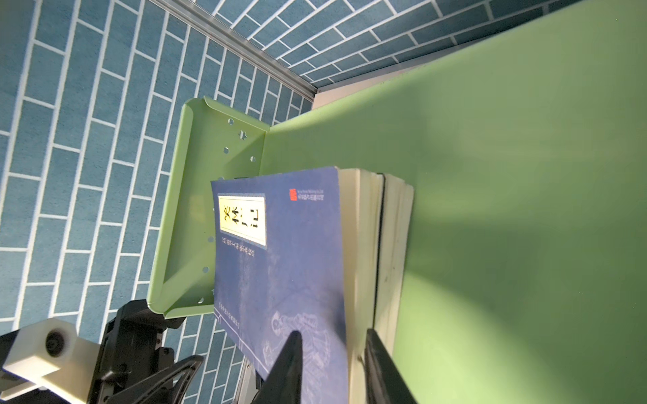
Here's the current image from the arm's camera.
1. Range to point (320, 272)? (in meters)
0.108m.
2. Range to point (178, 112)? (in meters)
0.535m.
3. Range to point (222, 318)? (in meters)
0.216m.
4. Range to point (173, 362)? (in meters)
0.268m.
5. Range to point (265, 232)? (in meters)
0.149m.
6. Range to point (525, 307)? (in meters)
0.088m.
